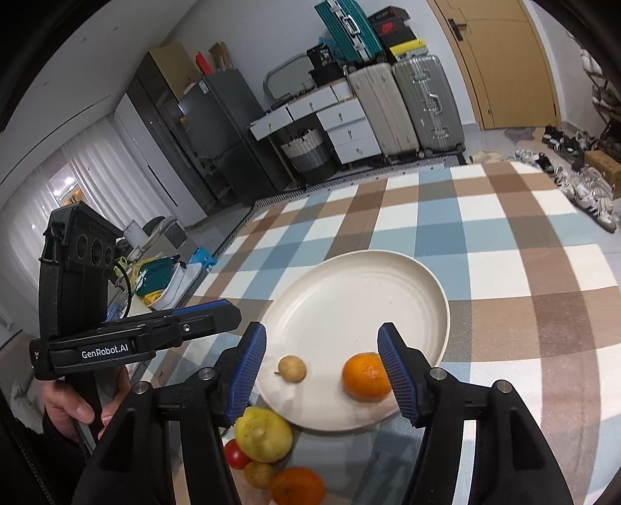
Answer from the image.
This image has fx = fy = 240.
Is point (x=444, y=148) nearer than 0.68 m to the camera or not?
No

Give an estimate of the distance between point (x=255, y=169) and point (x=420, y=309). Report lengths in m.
2.25 m

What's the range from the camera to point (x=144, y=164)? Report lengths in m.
2.57 m

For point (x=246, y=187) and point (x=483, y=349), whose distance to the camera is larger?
Point (x=246, y=187)

